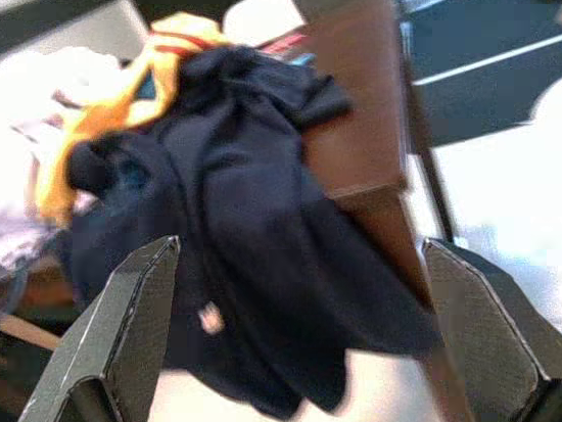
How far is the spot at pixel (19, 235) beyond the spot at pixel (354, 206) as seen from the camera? 19.4 cm
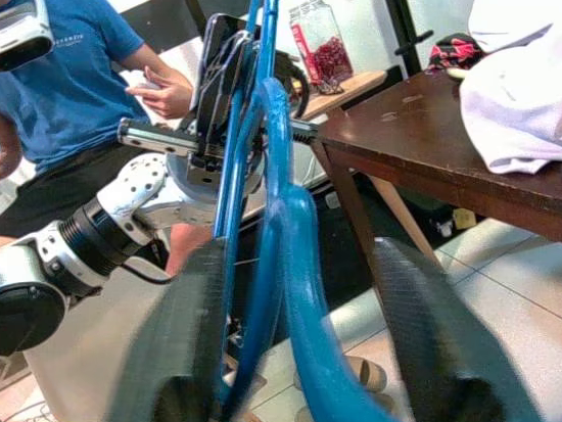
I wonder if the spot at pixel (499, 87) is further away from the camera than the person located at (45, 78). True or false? false
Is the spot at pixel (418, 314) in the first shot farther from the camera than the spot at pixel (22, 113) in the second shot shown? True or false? false
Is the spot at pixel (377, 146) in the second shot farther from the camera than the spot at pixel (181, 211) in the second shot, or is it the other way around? the spot at pixel (377, 146) in the second shot
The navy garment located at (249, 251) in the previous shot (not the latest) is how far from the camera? 29.9 cm
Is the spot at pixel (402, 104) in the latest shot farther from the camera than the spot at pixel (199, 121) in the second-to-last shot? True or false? true
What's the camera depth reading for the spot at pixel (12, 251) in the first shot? 48.8 cm
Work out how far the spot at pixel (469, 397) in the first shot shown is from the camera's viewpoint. 9.0 cm
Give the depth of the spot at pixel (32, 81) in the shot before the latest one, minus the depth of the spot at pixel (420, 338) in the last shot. 42.9 cm
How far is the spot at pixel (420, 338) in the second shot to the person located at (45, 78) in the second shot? 112.4 cm
